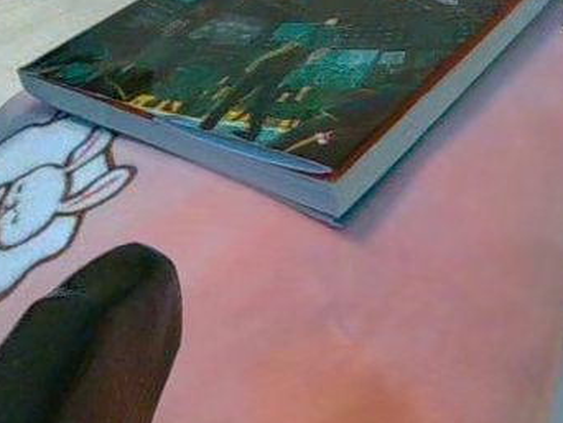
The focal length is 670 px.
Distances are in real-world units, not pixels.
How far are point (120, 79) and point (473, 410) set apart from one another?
15.5cm

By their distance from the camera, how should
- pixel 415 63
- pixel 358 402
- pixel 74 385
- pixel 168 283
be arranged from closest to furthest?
pixel 74 385 → pixel 168 283 → pixel 358 402 → pixel 415 63

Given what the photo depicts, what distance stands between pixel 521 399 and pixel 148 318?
12.7 centimetres

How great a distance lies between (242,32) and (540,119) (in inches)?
4.35

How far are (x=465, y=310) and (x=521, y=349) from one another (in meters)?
0.022

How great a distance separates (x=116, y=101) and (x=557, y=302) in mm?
155

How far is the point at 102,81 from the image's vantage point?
0.770ft

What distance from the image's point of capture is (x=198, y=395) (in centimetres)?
16.7

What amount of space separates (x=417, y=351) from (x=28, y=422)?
0.124 meters

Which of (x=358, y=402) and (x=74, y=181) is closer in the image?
(x=358, y=402)

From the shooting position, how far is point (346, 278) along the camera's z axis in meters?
0.177

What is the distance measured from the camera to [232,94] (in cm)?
21.0

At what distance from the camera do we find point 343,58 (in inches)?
8.47

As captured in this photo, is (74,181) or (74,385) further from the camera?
(74,181)

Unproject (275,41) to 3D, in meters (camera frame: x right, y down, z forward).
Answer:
(-0.002, -0.059, 0.234)

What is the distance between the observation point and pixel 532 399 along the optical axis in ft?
0.602

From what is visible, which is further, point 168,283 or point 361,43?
point 361,43

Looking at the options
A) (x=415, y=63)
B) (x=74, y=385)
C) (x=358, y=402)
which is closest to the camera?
(x=74, y=385)

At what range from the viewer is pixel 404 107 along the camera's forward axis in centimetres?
19.1

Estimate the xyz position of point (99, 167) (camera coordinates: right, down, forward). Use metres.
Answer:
(-0.058, -0.014, 0.223)

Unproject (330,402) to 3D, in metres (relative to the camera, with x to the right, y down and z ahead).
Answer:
(0.012, 0.047, 0.163)

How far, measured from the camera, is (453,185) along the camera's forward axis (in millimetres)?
197

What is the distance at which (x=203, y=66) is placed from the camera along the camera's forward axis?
229 mm
